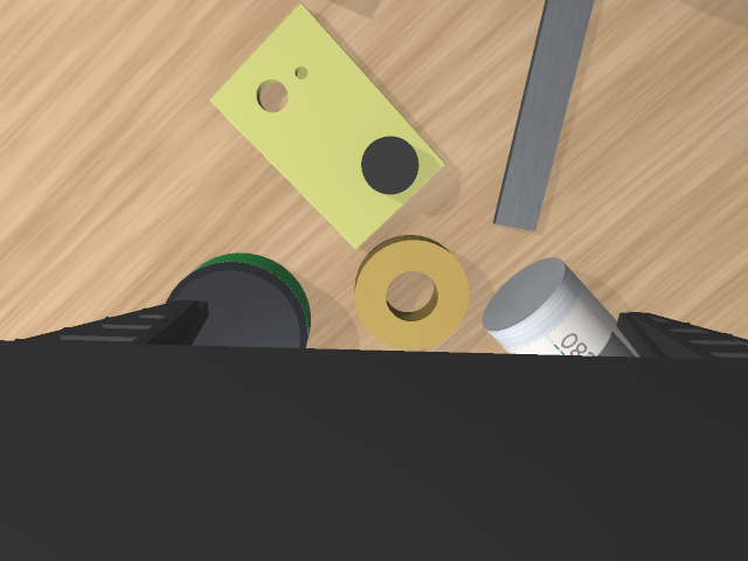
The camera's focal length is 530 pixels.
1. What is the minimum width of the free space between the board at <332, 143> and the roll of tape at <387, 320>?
~1 cm.
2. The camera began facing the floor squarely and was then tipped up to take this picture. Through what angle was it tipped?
~14°.
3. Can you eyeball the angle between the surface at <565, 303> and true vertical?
~65°.
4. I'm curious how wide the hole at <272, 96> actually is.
~2 cm.
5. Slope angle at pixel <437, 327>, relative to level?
~0°.
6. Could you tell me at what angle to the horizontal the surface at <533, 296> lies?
~90°.
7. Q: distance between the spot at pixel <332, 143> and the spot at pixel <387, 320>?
~11 cm.
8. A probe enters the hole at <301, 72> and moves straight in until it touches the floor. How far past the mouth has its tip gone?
~1 cm.
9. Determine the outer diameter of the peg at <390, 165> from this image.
~3 cm.
